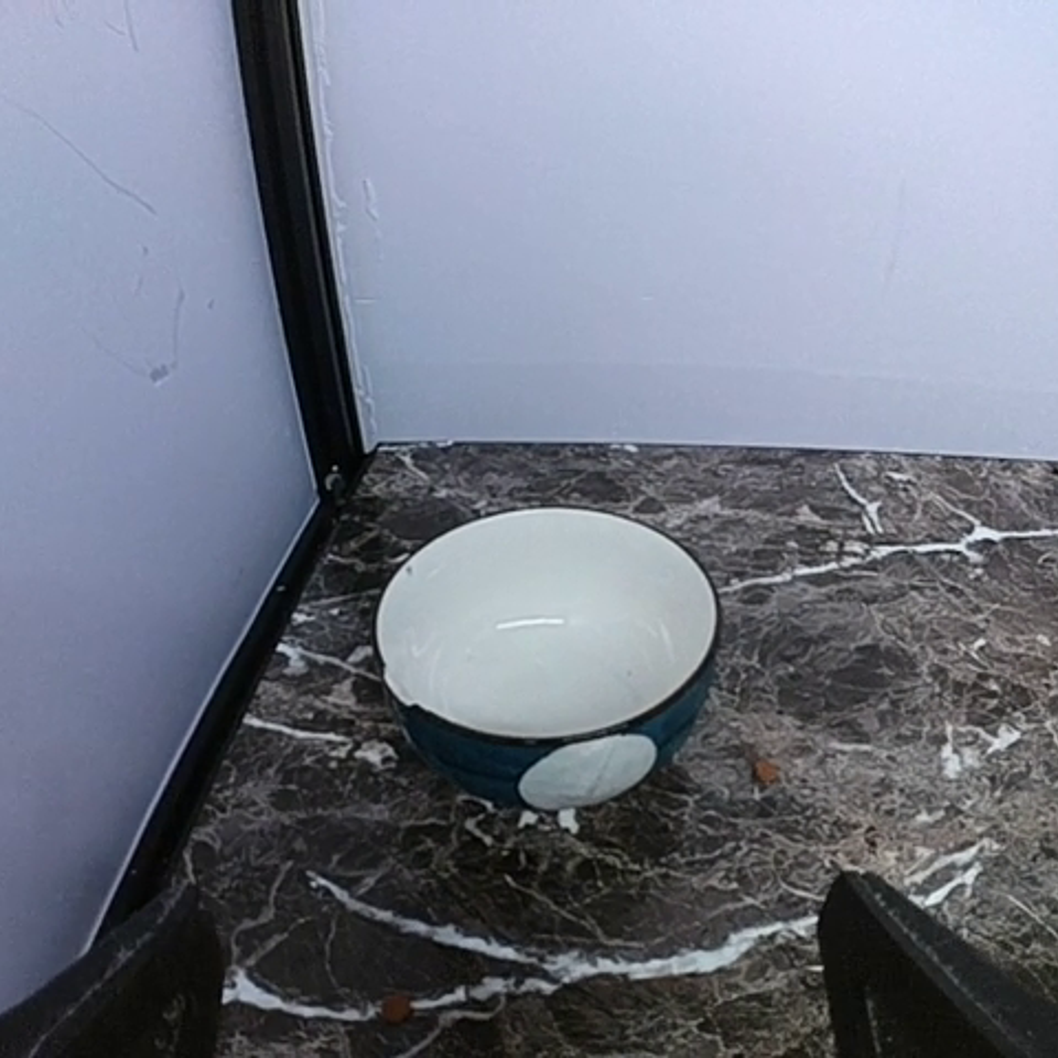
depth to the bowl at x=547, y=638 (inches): 11
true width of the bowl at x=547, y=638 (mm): 104
